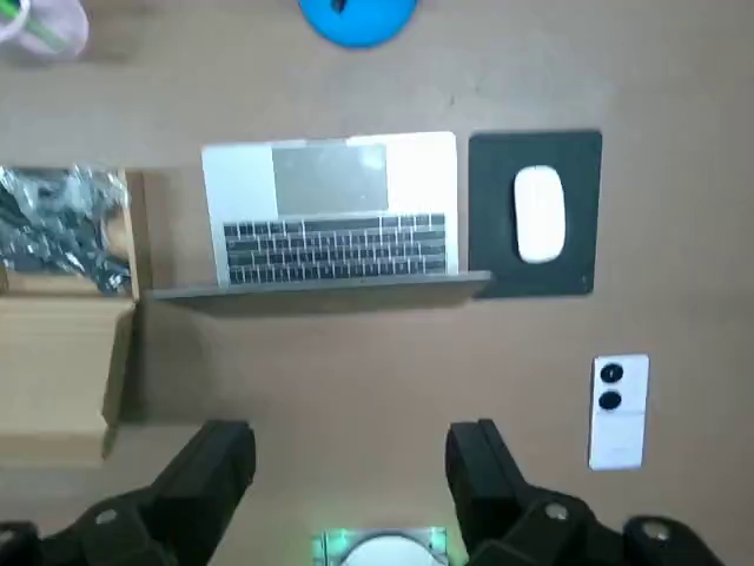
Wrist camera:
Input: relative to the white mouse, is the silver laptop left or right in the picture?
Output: left
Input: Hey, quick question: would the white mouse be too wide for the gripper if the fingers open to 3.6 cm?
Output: yes
